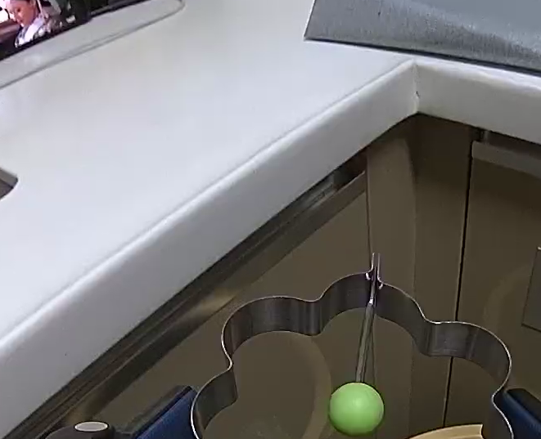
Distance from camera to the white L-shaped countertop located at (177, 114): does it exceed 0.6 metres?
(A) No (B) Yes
A
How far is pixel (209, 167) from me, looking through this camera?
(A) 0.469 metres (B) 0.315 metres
B
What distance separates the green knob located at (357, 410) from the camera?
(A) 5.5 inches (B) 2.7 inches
A
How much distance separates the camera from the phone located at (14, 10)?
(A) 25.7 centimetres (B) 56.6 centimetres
B
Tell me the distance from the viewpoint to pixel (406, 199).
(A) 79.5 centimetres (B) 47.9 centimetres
B
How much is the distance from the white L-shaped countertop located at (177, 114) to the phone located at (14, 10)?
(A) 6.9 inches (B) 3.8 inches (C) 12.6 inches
C
